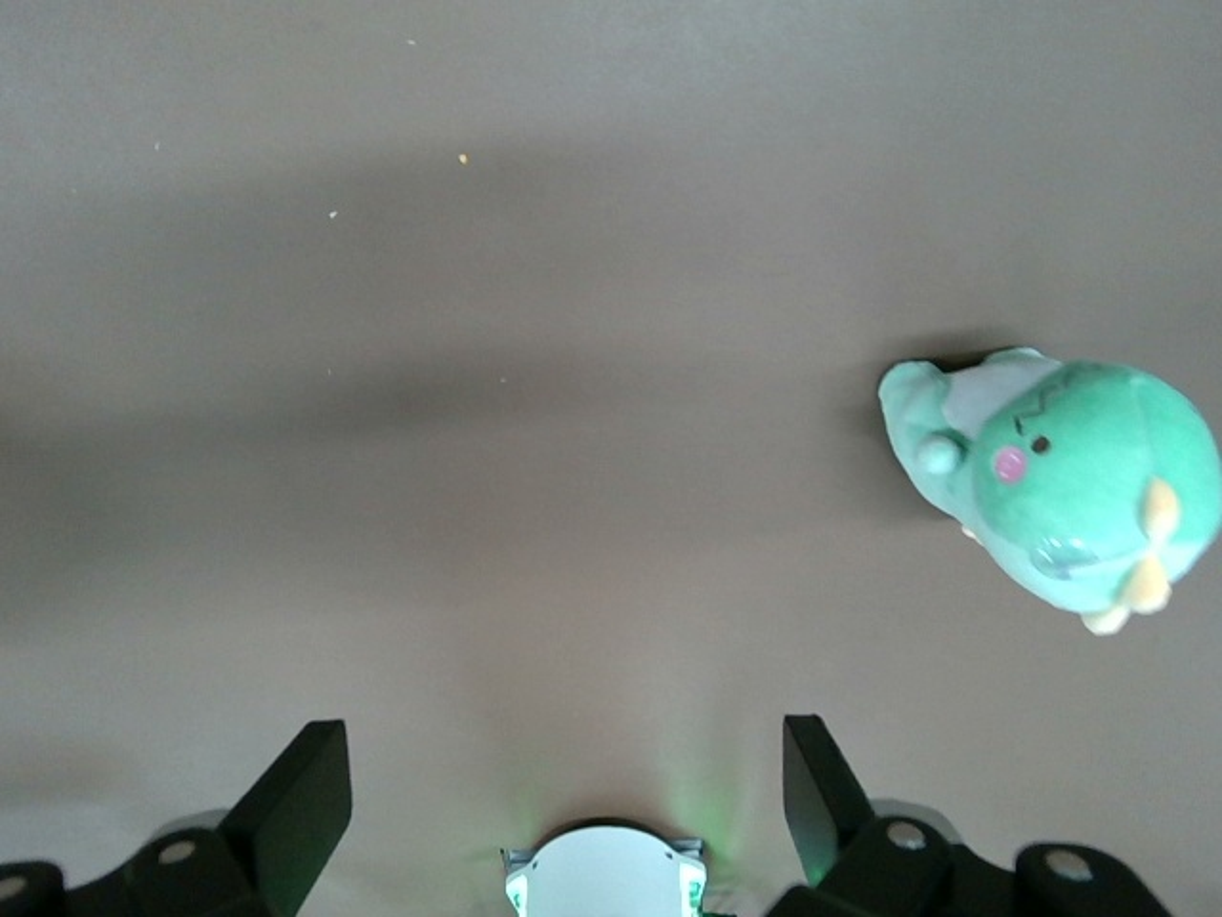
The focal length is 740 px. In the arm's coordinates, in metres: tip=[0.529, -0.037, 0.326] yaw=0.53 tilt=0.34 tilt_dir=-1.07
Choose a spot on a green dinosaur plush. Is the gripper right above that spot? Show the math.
Green dinosaur plush: at (1079, 469)
Where the gripper would land: (596, 323)
Error right in the picture ≈ 0.215 m
Error up in the picture ≈ -0.021 m
Picture right, in the arm's axes = (cos(yaw), sin(yaw)) = (cos(0.53), sin(0.53)) = (0.863, 0.506)
Picture up, in the arm's axes = (-sin(yaw), cos(yaw)) = (-0.506, 0.863)
Move = error right × picture right + error up × picture up = 0.215 × (0.863, 0.506) + (-0.021) × (-0.506, 0.863) = (0.196, 0.091) m
New position = tip + move = (0.529, -0.037) + (0.196, 0.091) = (0.725, 0.054) m
Length of the move = √(0.196² + 0.091²) = 0.216 m
Lined up (within 0.02 m)? 0.216 ≥ 0.02, so no
